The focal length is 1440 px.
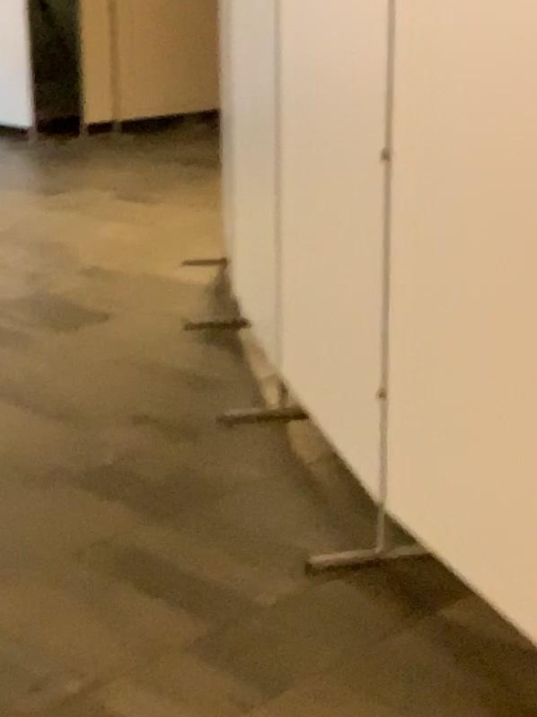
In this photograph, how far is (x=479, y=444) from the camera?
3133 millimetres

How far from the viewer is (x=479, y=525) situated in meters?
3.19

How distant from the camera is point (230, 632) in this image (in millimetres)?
3311

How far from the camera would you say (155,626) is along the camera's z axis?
3344 millimetres

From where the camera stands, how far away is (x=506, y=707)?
299cm

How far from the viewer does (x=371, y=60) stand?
3.63 metres

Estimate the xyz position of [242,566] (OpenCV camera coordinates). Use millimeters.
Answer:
(-65, 528, 3674)

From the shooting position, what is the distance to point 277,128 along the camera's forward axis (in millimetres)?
4215

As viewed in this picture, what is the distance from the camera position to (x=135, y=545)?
3.79m

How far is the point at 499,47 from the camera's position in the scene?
2.85 meters
